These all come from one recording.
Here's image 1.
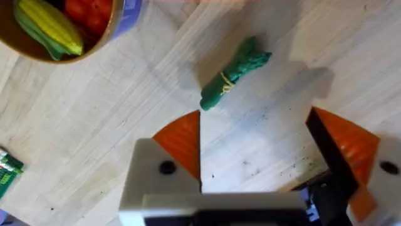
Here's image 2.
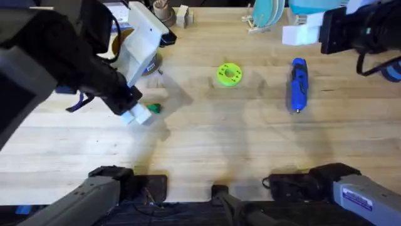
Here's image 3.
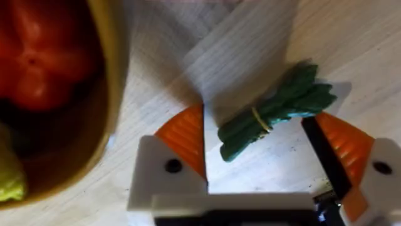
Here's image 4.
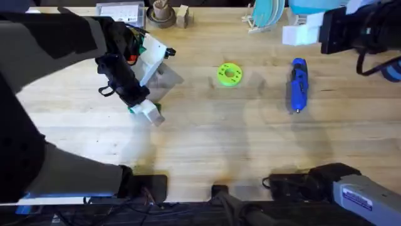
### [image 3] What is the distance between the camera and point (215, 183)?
~25.9 cm

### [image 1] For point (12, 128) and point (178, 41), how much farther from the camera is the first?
~9.4 cm

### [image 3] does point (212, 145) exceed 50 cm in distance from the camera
no

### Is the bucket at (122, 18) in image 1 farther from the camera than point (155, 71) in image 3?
yes

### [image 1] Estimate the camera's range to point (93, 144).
~37.1 cm

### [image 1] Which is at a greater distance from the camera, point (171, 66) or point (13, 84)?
point (13, 84)

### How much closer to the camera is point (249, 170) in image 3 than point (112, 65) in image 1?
6.3 cm

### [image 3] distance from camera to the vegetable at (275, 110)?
~17.6 cm

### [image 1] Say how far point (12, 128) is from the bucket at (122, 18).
~31.9 cm

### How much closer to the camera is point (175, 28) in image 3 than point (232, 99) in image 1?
15.9 cm

